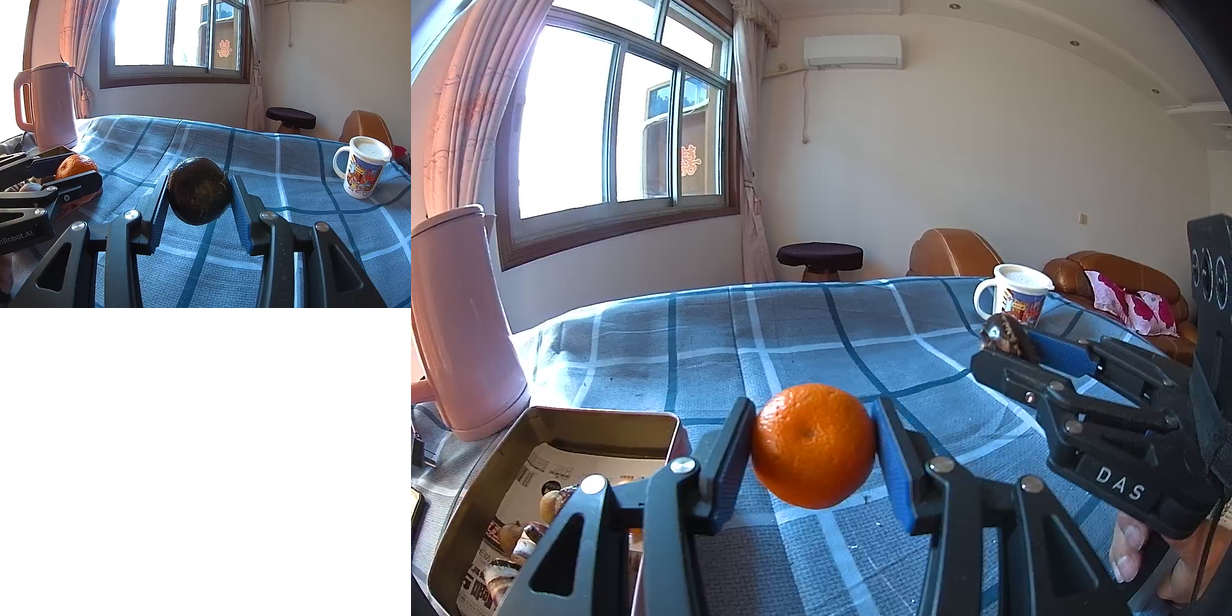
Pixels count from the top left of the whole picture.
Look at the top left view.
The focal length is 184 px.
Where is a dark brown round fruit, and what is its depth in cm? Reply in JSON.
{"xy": [199, 191], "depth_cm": 10.3}
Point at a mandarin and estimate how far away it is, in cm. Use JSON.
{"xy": [77, 165], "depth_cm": 13.0}
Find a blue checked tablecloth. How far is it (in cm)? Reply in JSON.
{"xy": [256, 159], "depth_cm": 36.2}
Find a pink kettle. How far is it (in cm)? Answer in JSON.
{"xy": [49, 108], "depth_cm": 35.0}
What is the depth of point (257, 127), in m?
2.405
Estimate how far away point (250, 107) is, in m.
2.375
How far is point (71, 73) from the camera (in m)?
0.396
